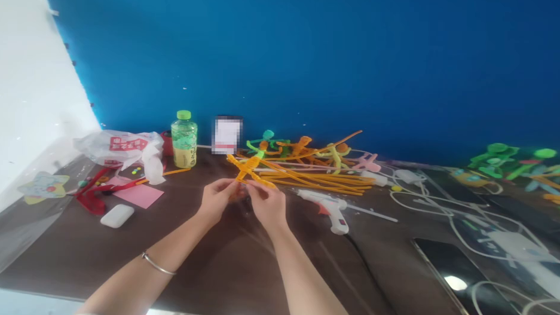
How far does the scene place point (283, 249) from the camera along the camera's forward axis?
0.328 metres

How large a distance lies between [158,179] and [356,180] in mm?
523

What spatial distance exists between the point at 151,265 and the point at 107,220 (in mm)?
154

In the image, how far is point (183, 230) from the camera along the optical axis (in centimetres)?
28.2

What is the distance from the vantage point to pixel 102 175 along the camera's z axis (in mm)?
366

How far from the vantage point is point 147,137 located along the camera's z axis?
0.446 m

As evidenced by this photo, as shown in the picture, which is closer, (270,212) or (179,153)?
(270,212)

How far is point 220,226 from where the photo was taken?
375mm

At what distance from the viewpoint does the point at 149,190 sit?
37.8cm

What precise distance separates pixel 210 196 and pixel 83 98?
482 millimetres

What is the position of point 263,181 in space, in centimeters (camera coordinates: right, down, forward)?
(-3.1, 5.8, 36.8)

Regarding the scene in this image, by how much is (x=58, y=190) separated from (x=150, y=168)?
19.6 cm

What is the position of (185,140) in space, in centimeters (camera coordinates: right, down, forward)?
(-21.1, -5.3, 40.0)

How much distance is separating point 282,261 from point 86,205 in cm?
39.2

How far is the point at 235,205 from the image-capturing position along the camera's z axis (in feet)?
1.400

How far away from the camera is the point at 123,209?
304 millimetres

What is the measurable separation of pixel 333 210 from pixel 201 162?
36.1 centimetres

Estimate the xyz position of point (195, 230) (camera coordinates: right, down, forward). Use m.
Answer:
(-0.131, 0.159, 0.291)

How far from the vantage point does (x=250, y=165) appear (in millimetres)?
380

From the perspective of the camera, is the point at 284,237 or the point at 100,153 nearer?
the point at 284,237
